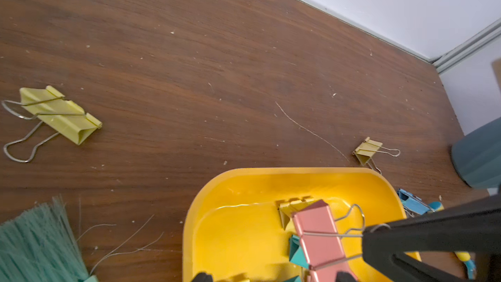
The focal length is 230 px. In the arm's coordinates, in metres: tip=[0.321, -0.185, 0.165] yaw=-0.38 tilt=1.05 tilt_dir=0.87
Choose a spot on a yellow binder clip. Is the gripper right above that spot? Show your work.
Yellow binder clip: at (46, 104)
Going straight down, the gripper lands at: (191, 277)
Offset right in the picture ~ -0.140 m
Offset up in the picture ~ 0.119 m
Picture right, in the arm's axes = (cos(yaw), sin(yaw)) = (cos(-0.38), sin(-0.38)) = (0.929, -0.371)
Picture up, in the arm's axes = (-sin(yaw), cos(yaw)) = (0.371, 0.929)
Move = offset right * picture right + offset up * picture up = -0.140 * (0.929, -0.371) + 0.119 * (0.371, 0.929) = (-0.086, 0.162) m
Goal = tip + move = (0.321, -0.185) + (-0.086, 0.162) = (0.235, -0.023) m
Length of the move = sqrt((-0.086)**2 + 0.162**2) = 0.183 m
Lined up (within 0.02 m)? 0.183 >= 0.02, so no
